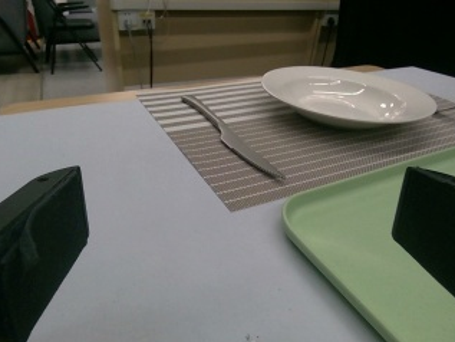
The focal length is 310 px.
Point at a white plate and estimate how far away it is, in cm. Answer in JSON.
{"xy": [346, 98], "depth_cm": 45.8}
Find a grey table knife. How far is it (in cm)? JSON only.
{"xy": [233, 141], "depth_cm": 33.9}
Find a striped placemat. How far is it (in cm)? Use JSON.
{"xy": [322, 154], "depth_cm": 32.8}
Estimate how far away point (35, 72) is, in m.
2.933
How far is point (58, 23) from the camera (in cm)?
291.7
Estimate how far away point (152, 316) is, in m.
0.170
